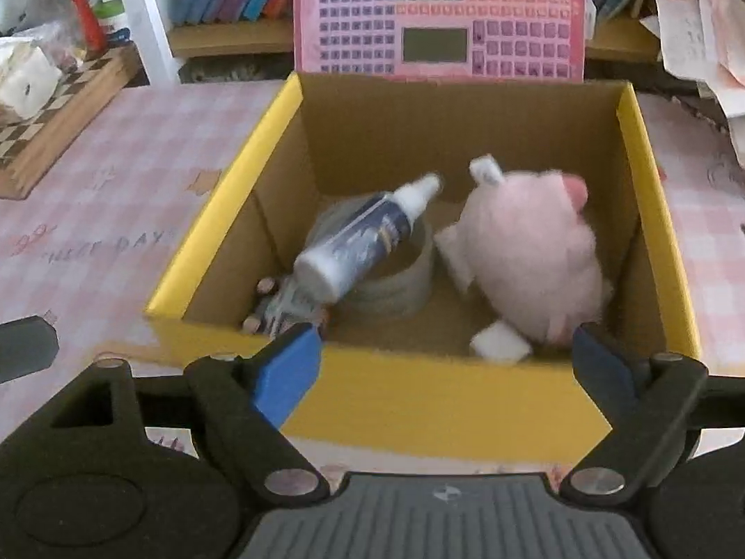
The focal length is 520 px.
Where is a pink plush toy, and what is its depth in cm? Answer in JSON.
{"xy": [521, 238], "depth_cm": 27.0}
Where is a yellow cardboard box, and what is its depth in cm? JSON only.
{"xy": [400, 386], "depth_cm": 20.5}
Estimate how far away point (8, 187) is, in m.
0.437
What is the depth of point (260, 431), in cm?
6.7
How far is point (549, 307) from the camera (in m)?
0.279
